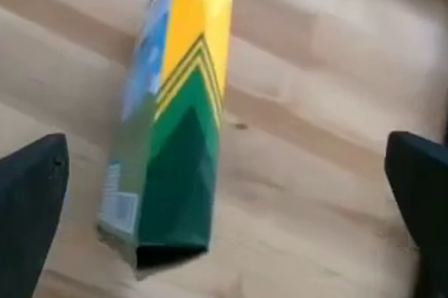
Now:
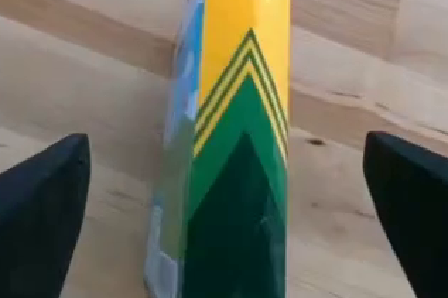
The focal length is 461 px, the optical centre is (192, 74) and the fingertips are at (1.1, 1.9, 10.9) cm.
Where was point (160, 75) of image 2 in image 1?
[119, 63]
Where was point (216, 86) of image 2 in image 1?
[172, 73]
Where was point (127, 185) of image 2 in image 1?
[86, 149]
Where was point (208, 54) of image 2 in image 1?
[169, 49]
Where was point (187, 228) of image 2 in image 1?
[146, 170]
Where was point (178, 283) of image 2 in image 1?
[138, 207]
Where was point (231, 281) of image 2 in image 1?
[176, 207]
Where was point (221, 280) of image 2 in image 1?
[169, 206]
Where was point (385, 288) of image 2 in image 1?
[281, 243]
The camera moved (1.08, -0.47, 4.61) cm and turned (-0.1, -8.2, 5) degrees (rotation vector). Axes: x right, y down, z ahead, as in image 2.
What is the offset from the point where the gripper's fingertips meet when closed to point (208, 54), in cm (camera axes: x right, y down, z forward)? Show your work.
Match in image 1: (169, 49)
Lens distortion: small
Corrected for the turn = (169, 49) rotated by (0.1, 8.2, -5) degrees = (233, 47)
Disparity in x = 233 - 208 = 25 px
Pixels from centre = 233 - 192 = 41 px
Depth = (focal length × move right - pixels from centre × move ahead) / disparity = (461 × 1.08 - 41 × 4.61) / 25 = (497.88 - 189.01) / 25 = 308.87 / 25 = 12.4 cm
Right of the camera = (x - centre x) × depth / focal length = (208 - 192) × 12.4 / 461 = 0.4 cm
Down from the camera = (y - centre y) × depth / focal length = (54 - 74) × 12.4 / 461 = -0.5 cm
Offset = (right, down, depth) - fingertips = (0.4, -0.5, 12.4) - (1.1, 1.9, 10.9) = (-0.7, -2.4, 1.5) cm
Between the fingers? no
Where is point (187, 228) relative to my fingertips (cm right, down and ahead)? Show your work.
Match in image 1: (146, 170)
Lens distortion: small
Corrected for the turn = (146, 170) rotated by (0.1, 8.2, -5) degrees = (221, 170)
Disparity in y = 170 - 228 = -58 px
Pixels from centre = 170 - 74 = 96 px
Depth = (focal length × move down - pixels from centre × move ahead) / disparity = (461 × (-0.47) - 96 × 4.61) / (-58) = (-216.67 - 442.56) / (-58) = -659.23 / (-58) = 11.4 cm
Right of the camera = (x - centre x) × depth / focal length = (187 - 192) × 11.4 / 461 = -0.1 cm
Down from the camera = (y - centre y) × depth / focal length = (228 - 74) × 11.4 / 461 = 3.8 cm
Offset = (right, down, depth) - fingertips = (-0.1, 3.8, 11.4) - (1.1, 1.9, 10.9) = (-1.2, 1.9, 0.5) cm
Between the fingers? no
